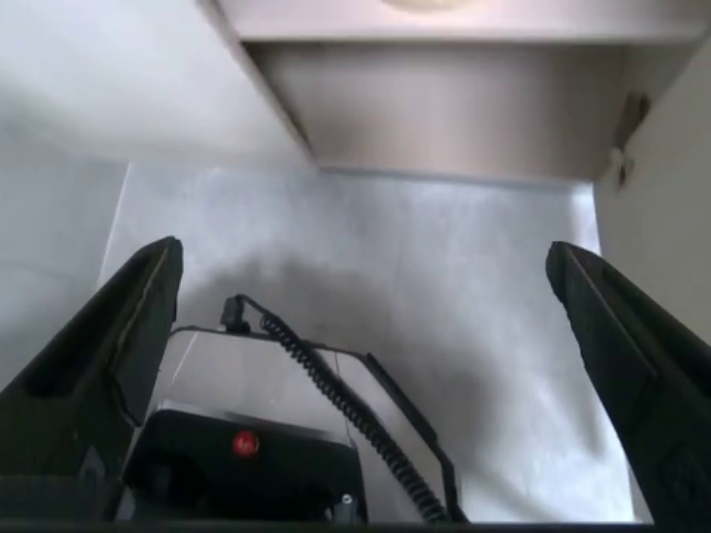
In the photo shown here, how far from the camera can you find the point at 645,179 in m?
0.492

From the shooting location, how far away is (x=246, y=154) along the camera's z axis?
27.17 inches

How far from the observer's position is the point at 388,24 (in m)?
0.421

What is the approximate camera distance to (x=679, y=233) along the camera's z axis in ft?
1.396

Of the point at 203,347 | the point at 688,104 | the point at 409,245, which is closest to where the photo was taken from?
the point at 688,104

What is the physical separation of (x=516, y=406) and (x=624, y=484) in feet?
0.547

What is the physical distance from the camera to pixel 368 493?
0.501 metres

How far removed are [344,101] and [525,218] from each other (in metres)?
0.339

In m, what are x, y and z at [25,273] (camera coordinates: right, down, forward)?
(-0.545, 0.011, 0.772)

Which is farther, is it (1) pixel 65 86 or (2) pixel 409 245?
(2) pixel 409 245

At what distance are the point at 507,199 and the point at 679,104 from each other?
378mm

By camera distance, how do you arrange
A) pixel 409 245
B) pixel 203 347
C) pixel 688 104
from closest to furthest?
pixel 688 104 < pixel 203 347 < pixel 409 245

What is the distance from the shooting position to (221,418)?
0.557m

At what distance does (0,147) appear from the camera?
26.98 inches

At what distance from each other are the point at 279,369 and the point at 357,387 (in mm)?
94

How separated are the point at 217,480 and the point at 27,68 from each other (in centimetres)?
51.4

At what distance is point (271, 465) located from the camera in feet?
1.785

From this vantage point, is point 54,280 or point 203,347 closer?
point 203,347

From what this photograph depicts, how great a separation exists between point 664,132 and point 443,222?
38.5 centimetres

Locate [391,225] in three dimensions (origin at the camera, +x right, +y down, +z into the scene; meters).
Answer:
(0.060, -0.069, 0.822)

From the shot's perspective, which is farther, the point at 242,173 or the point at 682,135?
the point at 242,173

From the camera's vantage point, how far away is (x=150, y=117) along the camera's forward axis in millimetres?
610

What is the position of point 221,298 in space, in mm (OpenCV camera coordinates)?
(-237, 56, 845)
